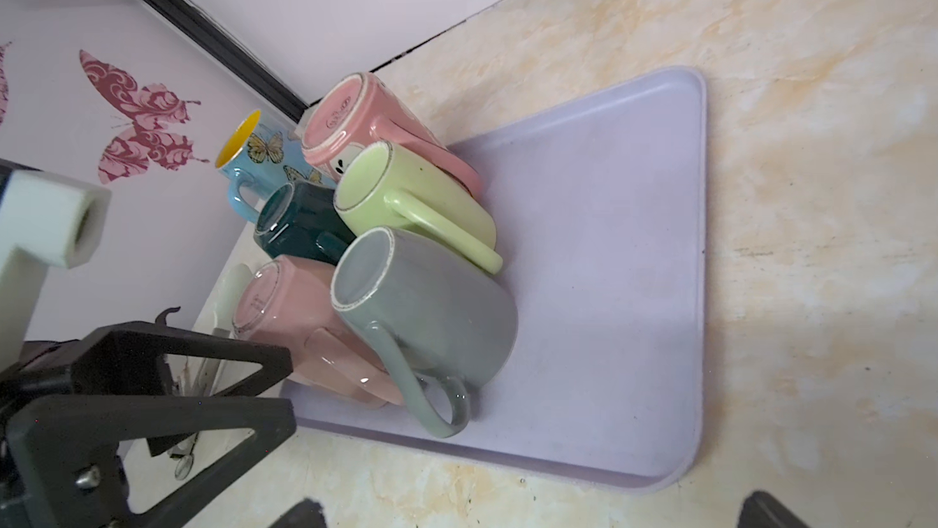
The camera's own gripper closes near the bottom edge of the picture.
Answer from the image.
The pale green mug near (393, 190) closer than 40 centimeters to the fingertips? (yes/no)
yes
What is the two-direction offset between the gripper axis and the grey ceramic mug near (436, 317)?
left: 5.9 centimeters and down: 4.4 centimeters
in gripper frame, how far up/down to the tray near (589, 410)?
down: 8.7 centimeters
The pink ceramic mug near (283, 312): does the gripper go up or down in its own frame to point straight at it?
down
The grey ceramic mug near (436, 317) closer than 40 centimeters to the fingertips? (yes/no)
yes
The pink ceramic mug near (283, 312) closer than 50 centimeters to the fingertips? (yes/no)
yes
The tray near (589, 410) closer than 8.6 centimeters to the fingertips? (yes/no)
no
